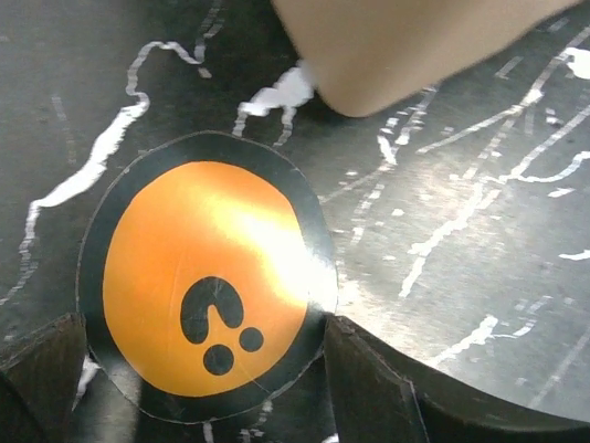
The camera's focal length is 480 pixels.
(1) If the goal is clearance from the tan toolbox at x=380, y=46, is the correct sideways move for the gripper right or left?
Solution: left
(2) To get to the yellow-orange coaster at x=208, y=273, which way along the depth axis does the tan toolbox at x=380, y=46 move, closer to the camera or farther from it?
Solution: farther
(3) With the yellow-orange coaster at x=208, y=273 as the reference, is the tan toolbox at x=380, y=46 to its left or right in the image?
Solution: right
